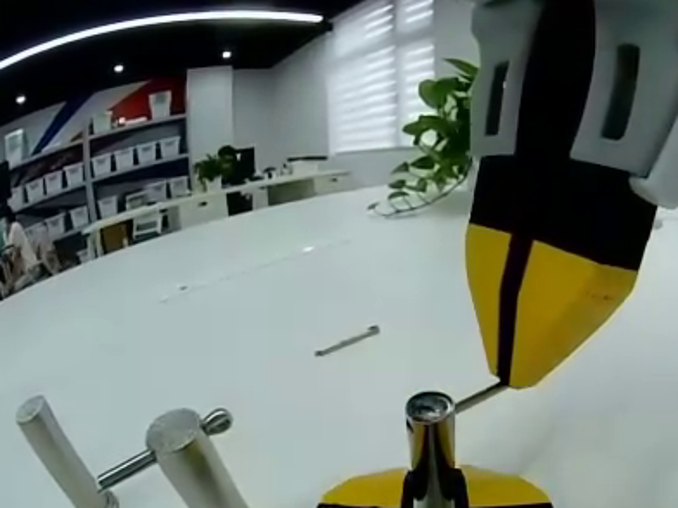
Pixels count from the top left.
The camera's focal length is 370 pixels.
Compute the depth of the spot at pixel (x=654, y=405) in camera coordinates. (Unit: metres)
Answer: The depth is 0.129 m.
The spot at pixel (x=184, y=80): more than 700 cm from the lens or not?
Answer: no
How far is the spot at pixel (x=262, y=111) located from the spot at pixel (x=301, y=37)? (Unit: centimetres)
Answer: About 142.4 cm, straight-line.
